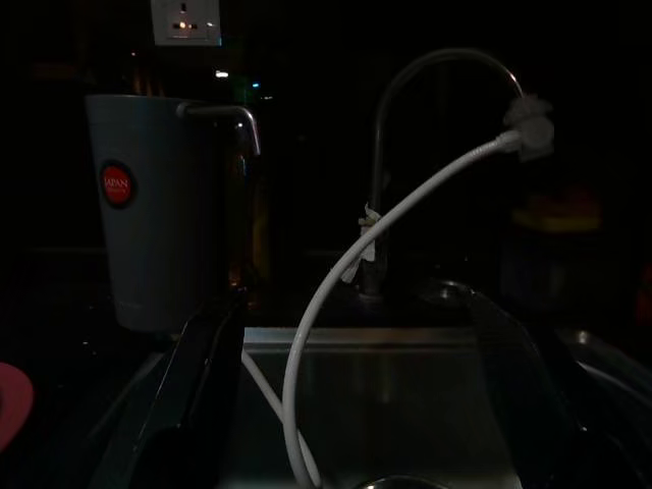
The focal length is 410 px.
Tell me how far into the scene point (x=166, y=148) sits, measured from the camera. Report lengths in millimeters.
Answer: That's 393 mm.
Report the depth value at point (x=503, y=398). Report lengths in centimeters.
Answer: The depth is 8.2 cm.
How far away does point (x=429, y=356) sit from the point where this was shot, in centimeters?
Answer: The camera is 47.5 cm from point (x=429, y=356).
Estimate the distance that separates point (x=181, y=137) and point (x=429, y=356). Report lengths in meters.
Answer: Just about 0.358 m.
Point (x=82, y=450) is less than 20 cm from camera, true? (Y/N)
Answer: N
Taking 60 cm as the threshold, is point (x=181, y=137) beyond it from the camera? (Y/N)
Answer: N
